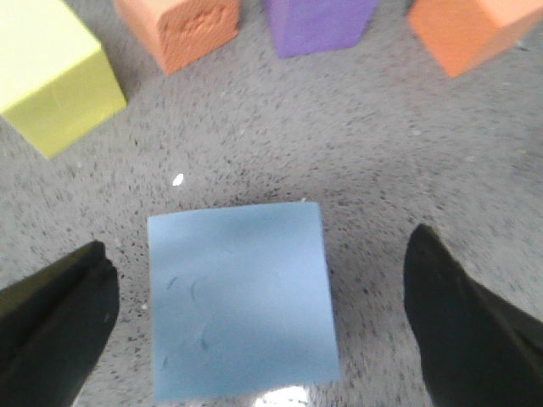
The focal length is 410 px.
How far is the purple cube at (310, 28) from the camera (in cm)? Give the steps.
Real size ≈ 6.4 cm
Edge pixels: (271, 28), (364, 28)
Apparent size = 364 - 271 = 93 px
Depth = focal length × real size / apparent size = 410 × 6.4 / 93 = 28.2 cm
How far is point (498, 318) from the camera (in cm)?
7.3
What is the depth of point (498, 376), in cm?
7.1
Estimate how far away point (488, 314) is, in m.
0.075
